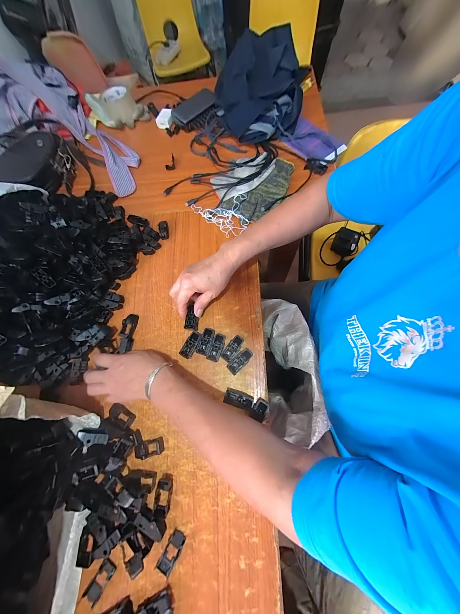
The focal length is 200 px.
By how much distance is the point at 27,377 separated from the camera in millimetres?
402

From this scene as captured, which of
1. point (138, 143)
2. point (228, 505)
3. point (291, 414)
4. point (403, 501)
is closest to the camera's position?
point (403, 501)

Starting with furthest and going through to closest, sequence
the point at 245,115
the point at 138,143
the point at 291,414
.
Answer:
the point at 138,143 > the point at 245,115 > the point at 291,414

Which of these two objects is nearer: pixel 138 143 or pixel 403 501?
pixel 403 501

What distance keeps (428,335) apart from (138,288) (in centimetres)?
46.7

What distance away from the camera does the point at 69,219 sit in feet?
1.411

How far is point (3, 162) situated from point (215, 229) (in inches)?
22.44

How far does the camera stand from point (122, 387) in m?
0.328

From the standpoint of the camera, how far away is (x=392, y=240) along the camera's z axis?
9.25 inches

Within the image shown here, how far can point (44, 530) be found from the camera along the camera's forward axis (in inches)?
12.47

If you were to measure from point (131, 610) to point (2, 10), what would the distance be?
1.838m

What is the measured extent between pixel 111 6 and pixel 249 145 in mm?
1977

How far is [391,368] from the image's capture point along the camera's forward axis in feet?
0.744

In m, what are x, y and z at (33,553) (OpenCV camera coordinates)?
(-0.298, 0.374, 0.307)

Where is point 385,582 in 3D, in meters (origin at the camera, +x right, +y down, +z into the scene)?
(0.105, 0.186, 0.137)

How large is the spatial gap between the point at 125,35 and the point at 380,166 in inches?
97.06

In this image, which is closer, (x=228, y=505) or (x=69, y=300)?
(x=228, y=505)

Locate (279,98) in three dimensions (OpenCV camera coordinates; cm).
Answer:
(12.7, -53.2, 51.7)

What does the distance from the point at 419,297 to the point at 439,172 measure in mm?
118

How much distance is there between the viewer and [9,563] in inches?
11.66

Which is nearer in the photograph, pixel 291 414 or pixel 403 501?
pixel 403 501

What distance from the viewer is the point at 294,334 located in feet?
1.464

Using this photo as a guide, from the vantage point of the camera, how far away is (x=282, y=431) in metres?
0.395
